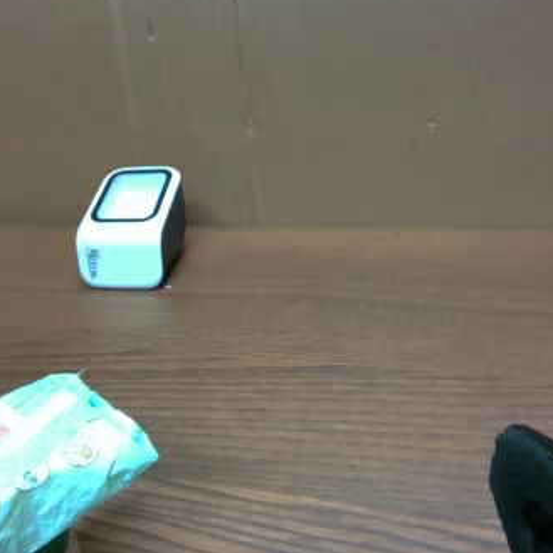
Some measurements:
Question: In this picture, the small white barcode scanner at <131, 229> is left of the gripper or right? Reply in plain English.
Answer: For alignment with the small white barcode scanner at <131, 229>, the direction of travel is left.

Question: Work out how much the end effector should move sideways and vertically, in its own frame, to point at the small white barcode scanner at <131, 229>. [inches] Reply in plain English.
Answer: To line the gripper up with the small white barcode scanner at <131, 229> in its own frame, it should move 4.0in to the left and 5.0in down.

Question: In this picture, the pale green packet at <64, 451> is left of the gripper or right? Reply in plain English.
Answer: For alignment with the pale green packet at <64, 451>, the direction of travel is left.

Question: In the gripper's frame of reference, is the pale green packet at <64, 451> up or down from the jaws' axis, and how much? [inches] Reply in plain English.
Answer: The gripper's vertical error to the pale green packet at <64, 451>, expressed in its own frame, is 3.4in down.

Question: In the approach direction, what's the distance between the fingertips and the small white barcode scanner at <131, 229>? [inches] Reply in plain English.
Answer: In the pointing direction, the distance still to close between the jaws and the small white barcode scanner at <131, 229> is 16.2in.

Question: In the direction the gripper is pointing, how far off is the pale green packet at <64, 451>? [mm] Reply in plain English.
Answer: Along the tool axis, the pale green packet at <64, 451> sits beyond the tool tip by 86mm.

